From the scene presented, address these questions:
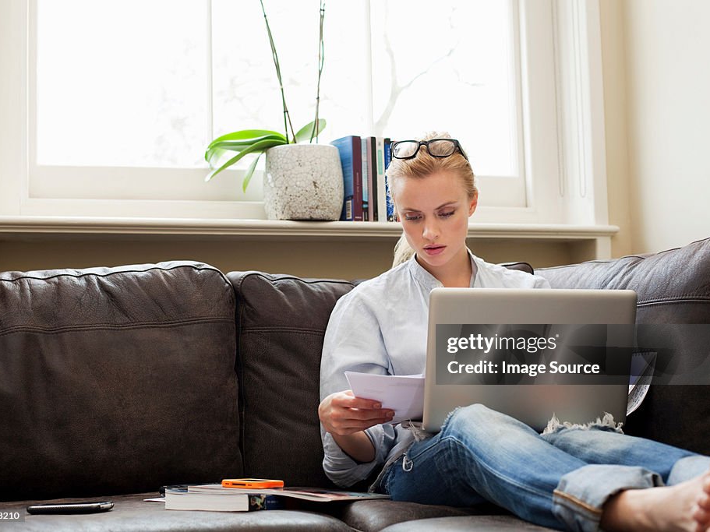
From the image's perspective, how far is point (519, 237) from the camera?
7.99 ft

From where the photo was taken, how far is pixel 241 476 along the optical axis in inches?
69.1

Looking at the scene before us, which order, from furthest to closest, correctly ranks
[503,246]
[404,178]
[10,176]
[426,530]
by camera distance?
[503,246] > [10,176] > [404,178] > [426,530]

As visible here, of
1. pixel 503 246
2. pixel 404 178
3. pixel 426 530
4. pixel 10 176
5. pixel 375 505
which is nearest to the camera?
pixel 426 530

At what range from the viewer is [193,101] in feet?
7.89

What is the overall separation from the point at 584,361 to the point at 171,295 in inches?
34.8

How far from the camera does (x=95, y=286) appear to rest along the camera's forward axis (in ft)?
5.88

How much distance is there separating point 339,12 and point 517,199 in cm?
80

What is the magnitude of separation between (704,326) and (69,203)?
158cm

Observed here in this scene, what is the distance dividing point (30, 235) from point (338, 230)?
774 mm

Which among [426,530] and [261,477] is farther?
[261,477]

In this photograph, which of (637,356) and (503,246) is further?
(503,246)

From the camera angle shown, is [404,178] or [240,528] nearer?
[240,528]

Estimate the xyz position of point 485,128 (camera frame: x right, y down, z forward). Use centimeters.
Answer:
(41, -44, 268)

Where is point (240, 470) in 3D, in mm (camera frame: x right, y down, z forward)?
(-238, 423, 1752)

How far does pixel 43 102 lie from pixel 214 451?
1.15 m

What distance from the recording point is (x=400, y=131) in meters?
2.59

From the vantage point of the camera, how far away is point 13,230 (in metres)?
2.03

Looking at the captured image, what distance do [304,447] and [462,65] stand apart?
1430 millimetres

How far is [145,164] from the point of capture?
236 centimetres

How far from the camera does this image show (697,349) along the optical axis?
1.48 meters

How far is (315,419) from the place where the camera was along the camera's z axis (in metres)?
1.80

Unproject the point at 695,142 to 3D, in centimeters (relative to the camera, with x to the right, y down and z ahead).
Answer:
(92, -33, 227)
